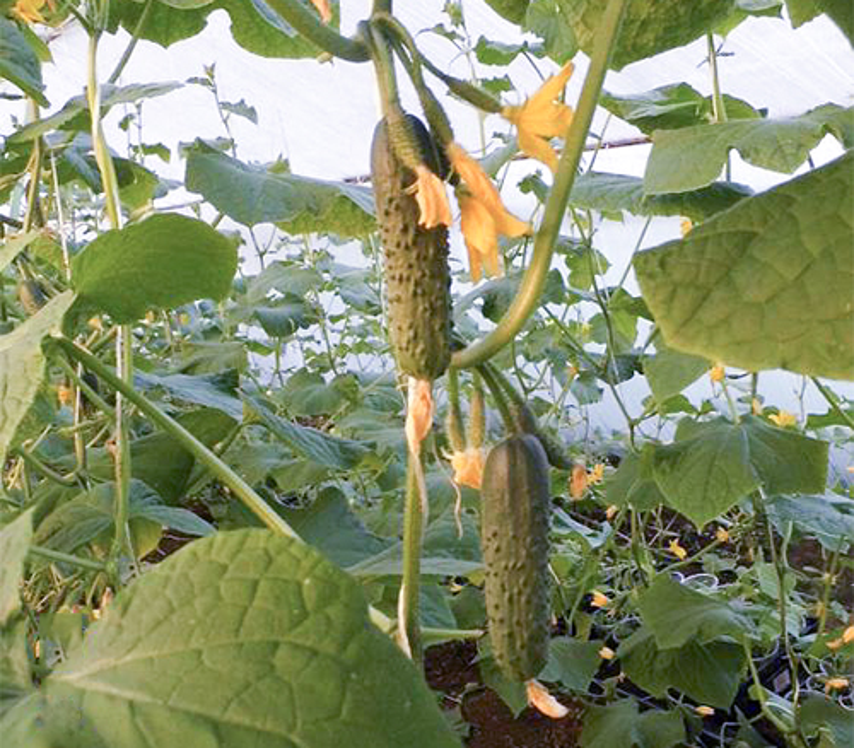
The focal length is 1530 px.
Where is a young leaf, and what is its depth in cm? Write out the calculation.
Pixel: (277, 195)
Endpoints: (187, 171), (373, 221)
Size in pixels = sqrt((373 - 187)^2 + (221 - 171)^2) = 193 px
True size ≈ 11.7 cm
Distance = focal length * true size / size in pixels = 1530 * 11.7 / 193 = 92.8 cm
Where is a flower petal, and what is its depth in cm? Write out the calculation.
Pixel: (479, 236)
Endpoints: (462, 190), (489, 274)
Size in pixels = sqrt((489 - 462)^2 + (274 - 190)^2) = 88 px
True size ≈ 3.7 cm
Distance = focal length * true size / size in pixels = 1530 * 3.7 / 88 = 64.3 cm
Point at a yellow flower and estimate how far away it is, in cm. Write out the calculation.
Pixel: (482, 214)
Endpoints: (456, 144), (497, 274)
Size in pixels = sqrt((497 - 456)^2 + (274 - 144)^2) = 136 px
True size ≈ 5.7 cm
Distance = focal length * true size / size in pixels = 1530 * 5.7 / 136 = 64.1 cm
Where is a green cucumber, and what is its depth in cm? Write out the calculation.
Pixel: (412, 258)
Endpoints: (385, 122), (429, 378)
Size in pixels = sqrt((429 - 385)^2 + (378 - 122)^2) = 260 px
True size ≈ 10.8 cm
Distance = focal length * true size / size in pixels = 1530 * 10.8 / 260 = 63.6 cm
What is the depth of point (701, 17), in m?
0.826
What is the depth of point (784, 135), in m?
0.856
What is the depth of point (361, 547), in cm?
103.3
